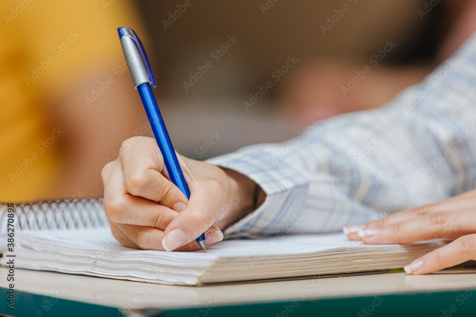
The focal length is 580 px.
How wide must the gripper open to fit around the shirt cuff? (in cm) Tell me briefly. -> Close to 6.7 cm.
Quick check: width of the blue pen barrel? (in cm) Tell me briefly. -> 0.8 cm wide.
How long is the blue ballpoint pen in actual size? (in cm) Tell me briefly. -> That's around 14.0 cm.
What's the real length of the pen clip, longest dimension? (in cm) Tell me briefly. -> Roughly 4.1 cm at its longest.
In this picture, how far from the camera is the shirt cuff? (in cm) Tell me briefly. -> It's roughly 40.8 cm from the lens.
